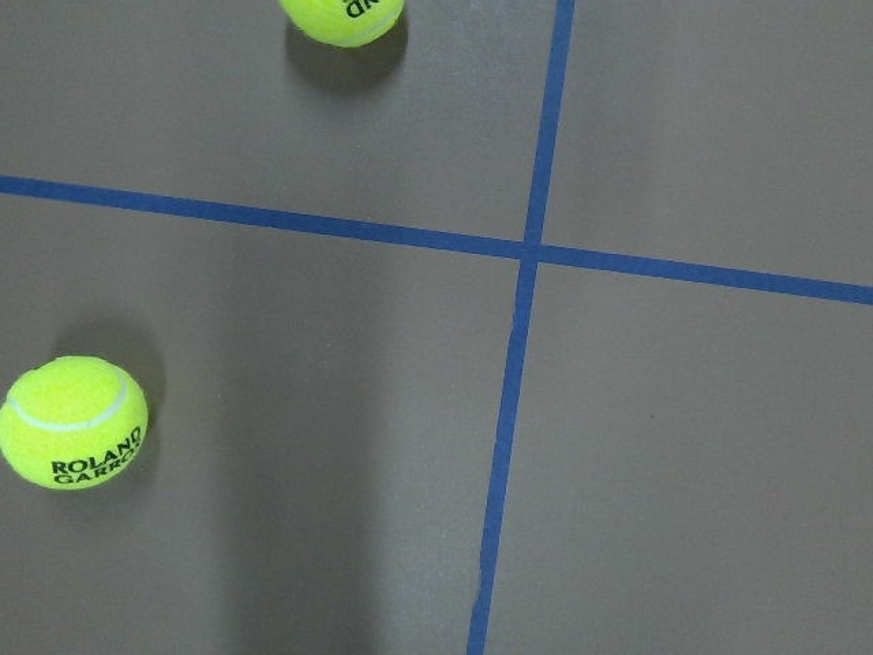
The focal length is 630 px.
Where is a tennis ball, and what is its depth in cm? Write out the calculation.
Pixel: (74, 415)
Edges: (73, 356), (73, 489)
Span in the image = 489 − 356 = 133 px
Physical span ≈ 6.6 cm
Distance from the camera = focal length × physical span / span in the image = 630 × 6.6 / 133 = 31.3 cm
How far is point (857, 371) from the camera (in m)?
0.361
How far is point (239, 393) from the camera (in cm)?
36.3
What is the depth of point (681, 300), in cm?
35.9
